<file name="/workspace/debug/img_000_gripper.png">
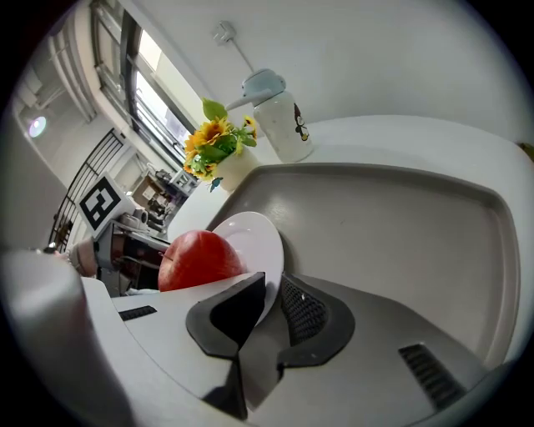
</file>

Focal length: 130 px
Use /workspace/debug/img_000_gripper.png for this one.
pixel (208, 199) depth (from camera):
381 mm
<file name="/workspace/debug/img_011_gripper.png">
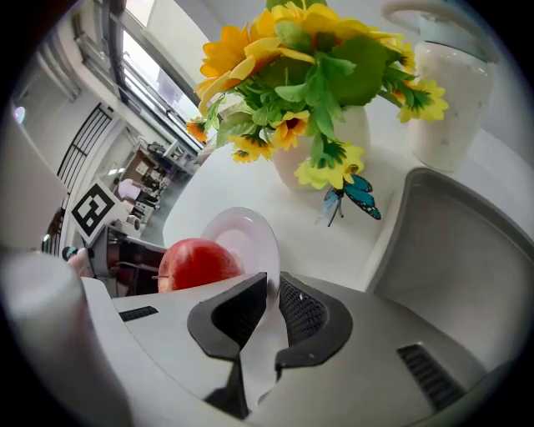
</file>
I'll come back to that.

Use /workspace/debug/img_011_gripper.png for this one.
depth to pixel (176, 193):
2364 mm
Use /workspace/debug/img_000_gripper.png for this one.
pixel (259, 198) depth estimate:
205 mm
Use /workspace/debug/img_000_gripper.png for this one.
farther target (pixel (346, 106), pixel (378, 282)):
pixel (346, 106)
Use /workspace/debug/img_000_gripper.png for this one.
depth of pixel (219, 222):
222 mm
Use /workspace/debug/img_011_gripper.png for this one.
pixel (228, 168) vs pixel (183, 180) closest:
pixel (228, 168)
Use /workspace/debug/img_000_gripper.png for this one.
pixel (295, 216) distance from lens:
148 mm
